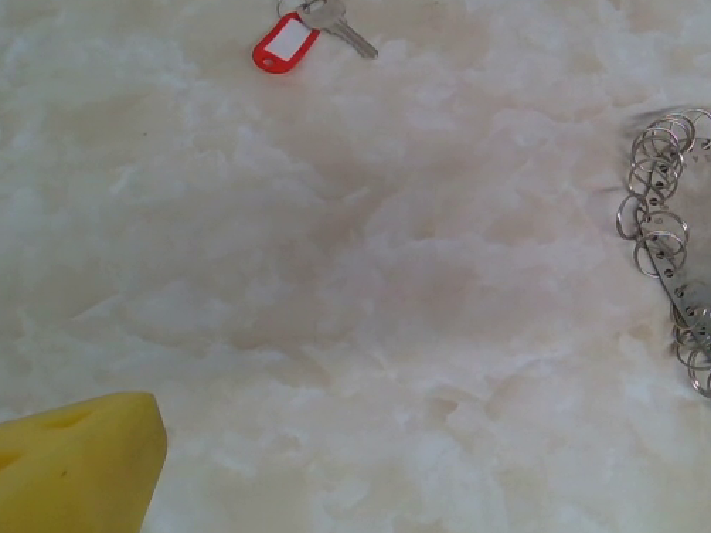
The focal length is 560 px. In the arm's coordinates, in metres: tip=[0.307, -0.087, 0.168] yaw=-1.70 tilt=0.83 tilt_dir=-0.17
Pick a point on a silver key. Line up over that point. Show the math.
Silver key: at (325, 12)
Where the gripper would land: (424, 436)
Error right in the picture ≈ -0.058 m
Error up in the picture ≈ 0.221 m
Picture right, in the arm's axes = (cos(yaw), sin(yaw)) = (cos(-1.70), sin(-1.70)) = (-0.129, -0.992)
Picture up, in the arm's axes = (-sin(yaw), cos(yaw)) = (0.992, -0.129)
Move = error right · picture right + error up · picture up = -0.058 · (-0.129, -0.992) + 0.221 · (0.992, -0.129) = (0.227, 0.029) m
Target = tip + move = (0.307, -0.087) + (0.227, 0.029) = (0.534, -0.058) m
Length of the move = √(0.227² + 0.029²) = 0.229 m
Already lined up (within 0.02 m)? 0.229 ≥ 0.02, so no
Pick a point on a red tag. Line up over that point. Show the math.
Red tag: at (286, 43)
Where the gripper would land: (424, 436)
Error right in the picture ≈ -0.076 m
Error up in the picture ≈ 0.197 m
Picture right, in the arm's axes = (cos(yaw), sin(yaw)) = (cos(-1.70), sin(-1.70)) = (-0.129, -0.992)
Picture up, in the arm's axes = (-sin(yaw), cos(yaw)) = (0.992, -0.129)
Move = error right · picture right + error up · picture up = -0.076 · (-0.129, -0.992) + 0.197 · (0.992, -0.129) = (0.205, 0.050) m
Target = tip + move = (0.307, -0.087) + (0.205, 0.050) = (0.512, -0.037) m
Length of the move = √(0.205² + 0.050²) = 0.211 m
Already lined up (within 0.02 m)? 0.211 ≥ 0.02, so no
